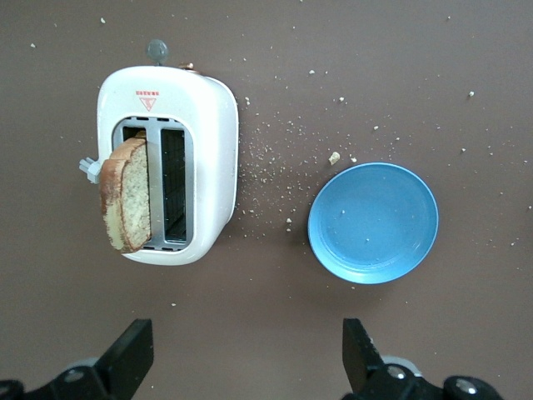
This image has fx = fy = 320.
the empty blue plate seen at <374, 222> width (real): 7.8 inches.
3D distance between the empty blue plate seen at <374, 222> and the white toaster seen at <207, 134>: 12.1 inches.
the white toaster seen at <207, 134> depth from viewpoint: 13.2 inches.
